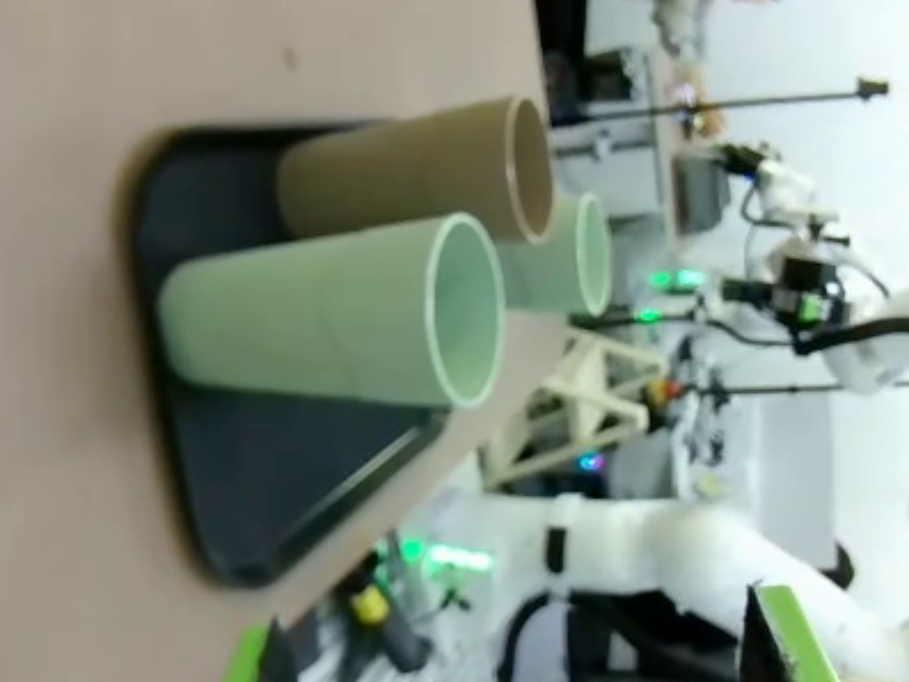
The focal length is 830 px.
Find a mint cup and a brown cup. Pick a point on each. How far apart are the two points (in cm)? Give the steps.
Mint cup: pixel (376, 314), depth ≈ 30.8 cm
Brown cup: pixel (479, 161), depth ≈ 35.8 cm
Gap across the image ≈ 7.9 cm
Depth gap = 35.8 − 30.8 = 5.0 cm
Distance = √(gap across the image² + depth gap²) = √(7.9² + 5.0²) = 9.3 cm
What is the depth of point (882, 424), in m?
3.22
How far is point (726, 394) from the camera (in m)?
2.95
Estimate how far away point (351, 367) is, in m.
0.32
